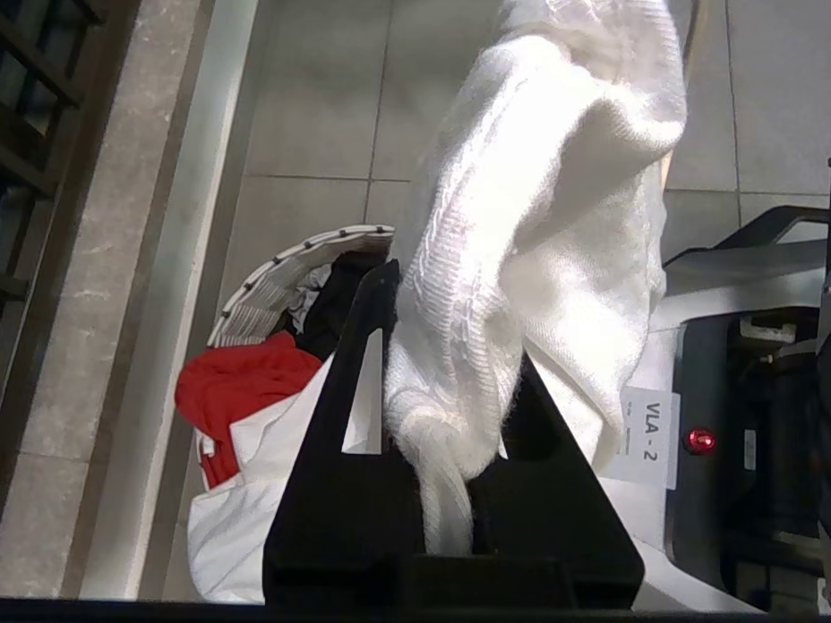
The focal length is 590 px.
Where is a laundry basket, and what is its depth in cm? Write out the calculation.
Position in the image: (283, 277)
Edges: (207, 343), (368, 225)
Size in the image = sqrt((368 - 207)**2 + (343 - 225)**2) = 200 px
True size ~ 21.0 cm
Distance from the camera = focal length * true size / size in the image = 590 * 21.0 / 200 = 62.0 cm
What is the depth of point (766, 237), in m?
0.67
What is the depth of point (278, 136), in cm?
107.0
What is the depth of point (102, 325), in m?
0.71
